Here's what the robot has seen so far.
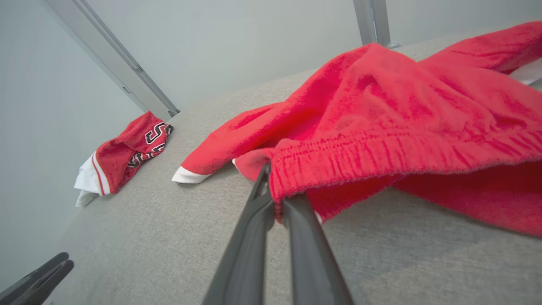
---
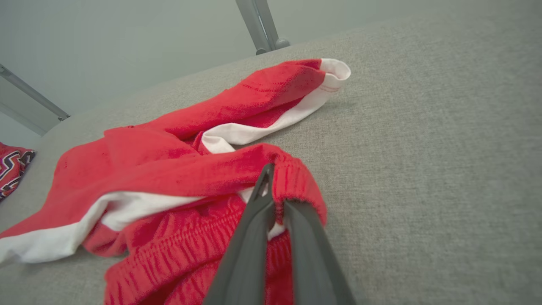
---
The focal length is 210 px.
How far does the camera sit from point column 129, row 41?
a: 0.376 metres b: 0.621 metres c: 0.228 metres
b

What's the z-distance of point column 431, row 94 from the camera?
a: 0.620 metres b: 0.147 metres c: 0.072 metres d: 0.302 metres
b

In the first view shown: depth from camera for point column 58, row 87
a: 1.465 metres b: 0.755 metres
b

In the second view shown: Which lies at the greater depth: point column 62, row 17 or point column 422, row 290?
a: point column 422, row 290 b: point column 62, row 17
b

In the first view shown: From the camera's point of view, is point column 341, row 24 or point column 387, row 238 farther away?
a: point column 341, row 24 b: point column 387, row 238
a

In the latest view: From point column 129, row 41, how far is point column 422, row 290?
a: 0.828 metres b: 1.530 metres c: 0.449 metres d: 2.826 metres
a

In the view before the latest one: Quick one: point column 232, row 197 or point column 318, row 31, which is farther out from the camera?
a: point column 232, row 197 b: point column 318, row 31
b

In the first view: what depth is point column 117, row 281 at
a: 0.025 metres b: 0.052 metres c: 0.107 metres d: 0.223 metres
d

